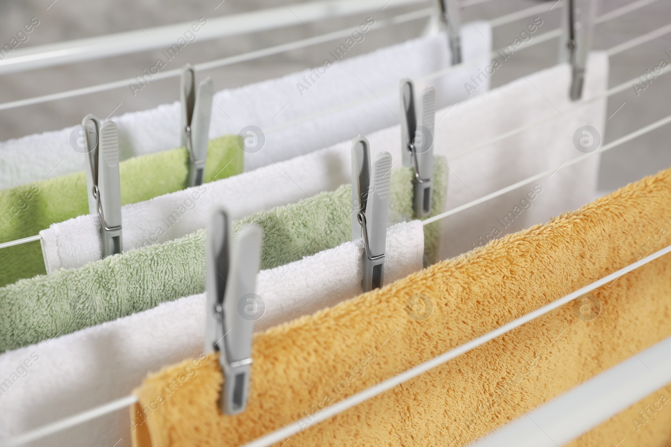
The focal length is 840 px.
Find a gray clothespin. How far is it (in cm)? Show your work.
Pixel: (231, 303)
Edge pixels: (224, 209), (233, 412)
Apparent size = sqrt((233 - 224)**2 + (412 - 209)**2) = 203 px
Physical size ~ 7.4 cm
Depth = focal length * physical size / apparent size = 840 * 7.4 / 203 = 30.6 cm
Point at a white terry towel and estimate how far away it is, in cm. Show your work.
Pixel: (446, 141)
Edge pixels: (43, 242), (603, 129)
Apparent size = sqrt((603 - 43)**2 + (242 - 129)**2) = 571 px
Physical size ~ 35.2 cm
Depth = focal length * physical size / apparent size = 840 * 35.2 / 571 = 51.8 cm
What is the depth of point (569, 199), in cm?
58.0
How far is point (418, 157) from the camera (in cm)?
42.5
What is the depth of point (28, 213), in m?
0.411
